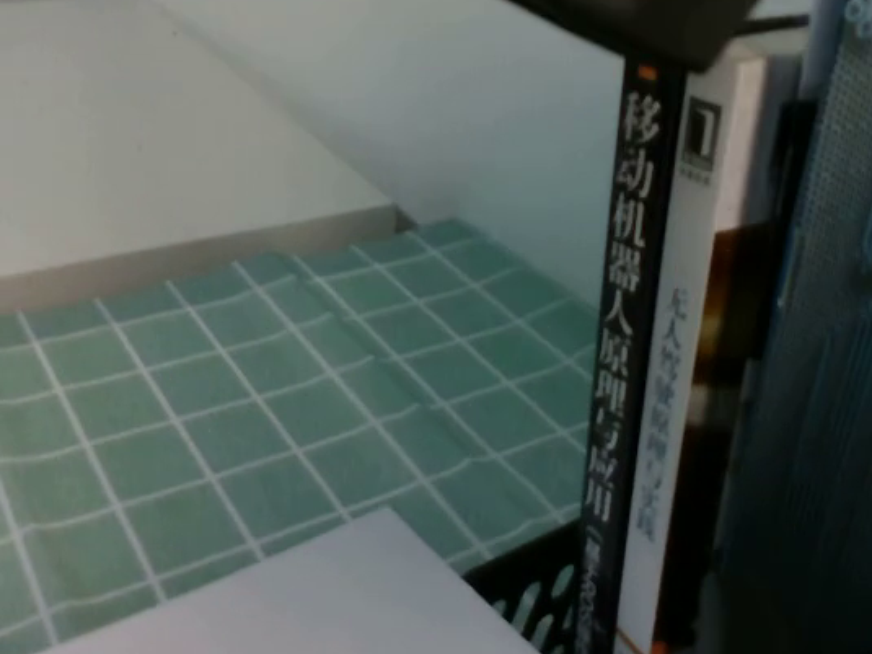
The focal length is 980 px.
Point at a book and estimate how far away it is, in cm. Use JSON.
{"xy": [722, 243], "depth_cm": 17.3}
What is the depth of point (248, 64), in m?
0.939
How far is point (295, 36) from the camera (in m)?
0.847
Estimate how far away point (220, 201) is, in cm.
69.0
